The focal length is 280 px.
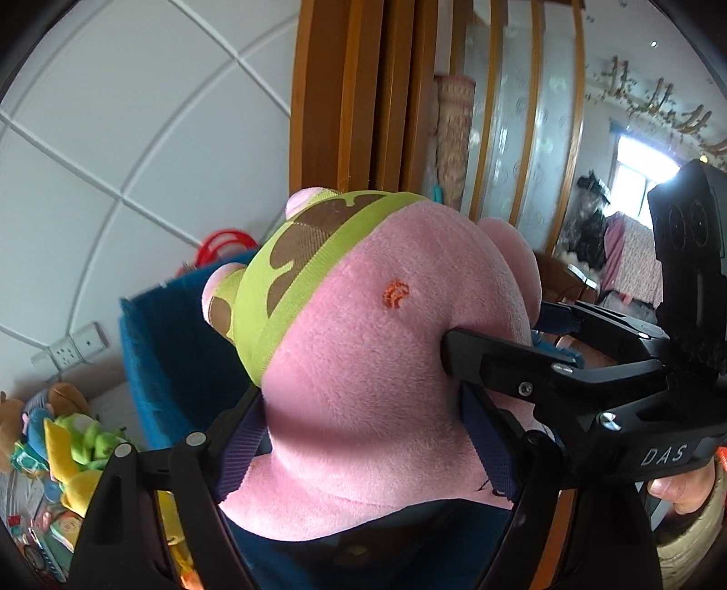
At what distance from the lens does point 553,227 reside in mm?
1021

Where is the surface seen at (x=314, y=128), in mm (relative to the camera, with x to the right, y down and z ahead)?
(-118, -436, 572)

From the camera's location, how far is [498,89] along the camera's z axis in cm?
89.8

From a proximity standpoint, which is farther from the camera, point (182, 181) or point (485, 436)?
point (182, 181)

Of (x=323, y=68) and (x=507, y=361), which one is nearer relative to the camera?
(x=507, y=361)

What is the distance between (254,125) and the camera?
55.8 cm

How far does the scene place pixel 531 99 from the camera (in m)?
0.81

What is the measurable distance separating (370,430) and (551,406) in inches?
2.28

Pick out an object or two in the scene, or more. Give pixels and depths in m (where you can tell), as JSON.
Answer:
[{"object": "big pink star-shaped plush", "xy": [377, 363], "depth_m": 0.087}, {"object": "red ring", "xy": [221, 242]}]

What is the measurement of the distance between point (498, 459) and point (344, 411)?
0.05 m

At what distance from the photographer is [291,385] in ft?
0.29

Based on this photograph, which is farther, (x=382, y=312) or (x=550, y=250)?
(x=550, y=250)

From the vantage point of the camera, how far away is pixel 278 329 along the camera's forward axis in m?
0.09

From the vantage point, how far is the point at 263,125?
576 mm

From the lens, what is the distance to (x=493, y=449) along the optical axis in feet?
0.23

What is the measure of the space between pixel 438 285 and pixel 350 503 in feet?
0.31

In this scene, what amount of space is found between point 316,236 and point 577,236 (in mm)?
3761

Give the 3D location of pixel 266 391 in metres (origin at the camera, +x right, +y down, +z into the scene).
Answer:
(-0.034, 0.030, 0.093)
